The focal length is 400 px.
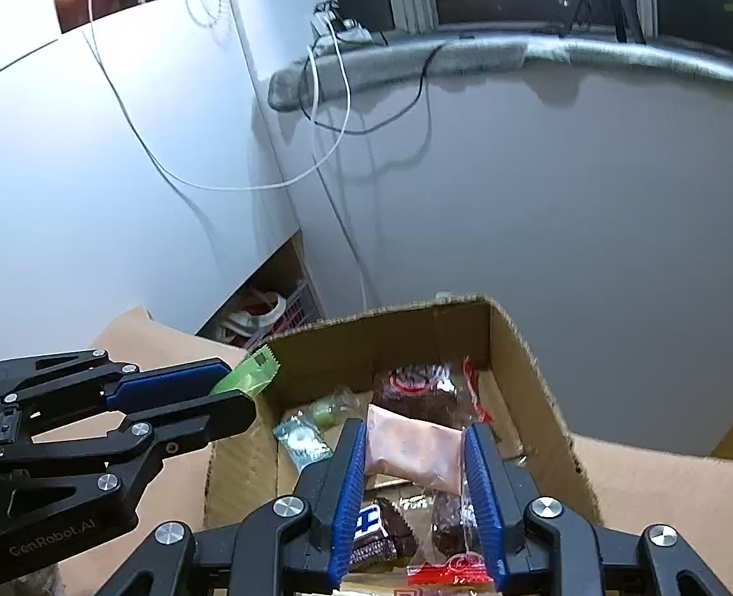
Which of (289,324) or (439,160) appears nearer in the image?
(439,160)

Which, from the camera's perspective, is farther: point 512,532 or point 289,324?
point 289,324

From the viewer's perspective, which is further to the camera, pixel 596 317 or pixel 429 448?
pixel 596 317

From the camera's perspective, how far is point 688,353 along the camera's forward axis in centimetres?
50.4

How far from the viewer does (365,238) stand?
0.733 meters

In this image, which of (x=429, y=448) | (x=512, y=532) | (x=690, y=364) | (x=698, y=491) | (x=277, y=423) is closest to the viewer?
(x=512, y=532)

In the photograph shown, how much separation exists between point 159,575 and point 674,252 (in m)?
0.622

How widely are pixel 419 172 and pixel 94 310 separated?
51.7cm

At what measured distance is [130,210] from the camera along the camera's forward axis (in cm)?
48.0

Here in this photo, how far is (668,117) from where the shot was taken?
0.341 m

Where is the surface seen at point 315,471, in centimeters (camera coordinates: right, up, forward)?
(-1.3, -4.2, 9.1)

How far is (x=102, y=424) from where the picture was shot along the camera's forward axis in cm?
31.7

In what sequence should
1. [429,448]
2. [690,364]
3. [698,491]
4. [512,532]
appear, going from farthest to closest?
[690,364], [698,491], [429,448], [512,532]

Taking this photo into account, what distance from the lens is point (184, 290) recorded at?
58.7 cm

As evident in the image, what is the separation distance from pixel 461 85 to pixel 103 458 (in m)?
0.541

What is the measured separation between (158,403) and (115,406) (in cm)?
2.0

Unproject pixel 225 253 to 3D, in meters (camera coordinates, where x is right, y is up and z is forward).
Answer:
(-0.244, 0.080, 0.651)

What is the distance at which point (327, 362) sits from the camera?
0.847ft

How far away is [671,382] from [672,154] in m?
0.430

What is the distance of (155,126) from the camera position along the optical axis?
482 mm

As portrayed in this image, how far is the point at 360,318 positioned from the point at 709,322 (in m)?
0.586

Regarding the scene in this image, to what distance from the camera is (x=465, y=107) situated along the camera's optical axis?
1.594ft

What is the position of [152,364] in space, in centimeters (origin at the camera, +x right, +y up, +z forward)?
(-22.4, -6.4, 36.4)
